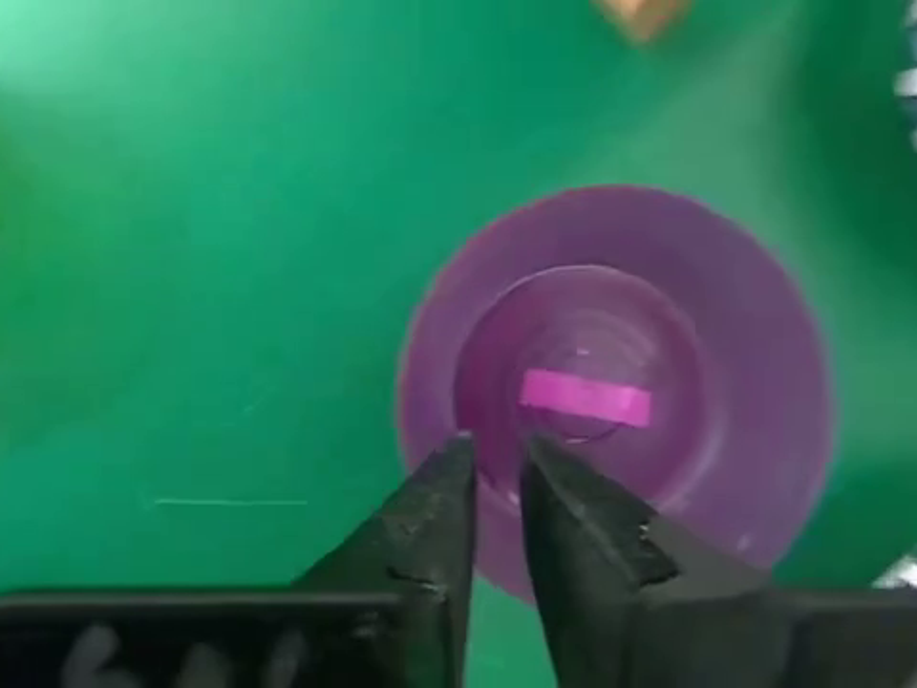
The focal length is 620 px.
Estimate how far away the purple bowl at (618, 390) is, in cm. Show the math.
Physical size ~ 14.4 cm
Edges: (398, 414), (822, 357)
Size in pixels = sqrt((822 - 398)**2 + (414 - 357)**2) = 428 px
Depth = focal length * physical size / size in pixels = 620 * 14.4 / 428 = 20.9 cm
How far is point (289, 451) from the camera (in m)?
0.215
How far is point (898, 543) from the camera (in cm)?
21.3
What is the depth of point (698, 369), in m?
0.201
